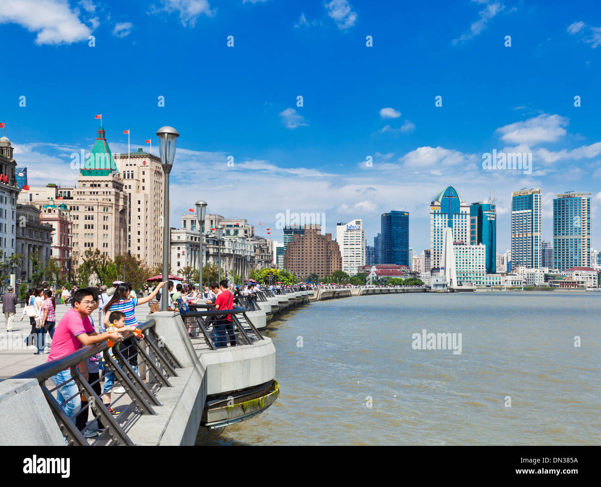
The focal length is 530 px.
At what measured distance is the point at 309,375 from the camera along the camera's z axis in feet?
73.3

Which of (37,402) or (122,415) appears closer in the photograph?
(37,402)

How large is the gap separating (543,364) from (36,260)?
69454 mm

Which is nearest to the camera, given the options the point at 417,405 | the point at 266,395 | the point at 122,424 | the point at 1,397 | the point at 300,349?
the point at 1,397

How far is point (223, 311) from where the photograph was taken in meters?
12.3

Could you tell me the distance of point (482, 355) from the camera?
29.8 meters

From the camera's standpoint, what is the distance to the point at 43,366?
15.5 ft

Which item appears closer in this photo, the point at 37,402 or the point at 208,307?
the point at 37,402

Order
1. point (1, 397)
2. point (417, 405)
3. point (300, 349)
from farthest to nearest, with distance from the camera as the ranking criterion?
point (300, 349) → point (417, 405) → point (1, 397)

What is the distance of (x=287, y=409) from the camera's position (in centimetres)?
1623

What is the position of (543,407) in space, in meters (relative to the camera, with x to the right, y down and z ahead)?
(7.83, 5.29, 17.09)

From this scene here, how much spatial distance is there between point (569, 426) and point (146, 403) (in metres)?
12.8

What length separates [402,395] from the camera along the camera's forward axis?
18.8 metres

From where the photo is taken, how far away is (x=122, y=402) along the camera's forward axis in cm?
870

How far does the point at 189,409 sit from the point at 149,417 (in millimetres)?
1182

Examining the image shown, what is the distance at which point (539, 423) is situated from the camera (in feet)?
49.9

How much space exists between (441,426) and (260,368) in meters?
5.67

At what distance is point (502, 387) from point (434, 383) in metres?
2.52

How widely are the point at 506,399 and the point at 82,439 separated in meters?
16.1

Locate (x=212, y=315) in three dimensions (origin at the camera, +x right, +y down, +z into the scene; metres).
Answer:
(-2.07, 1.70, 12.52)

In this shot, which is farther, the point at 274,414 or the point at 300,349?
the point at 300,349

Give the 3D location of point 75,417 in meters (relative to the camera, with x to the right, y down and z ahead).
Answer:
(-2.47, 1.92, 5.84)

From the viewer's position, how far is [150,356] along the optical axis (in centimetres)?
1016
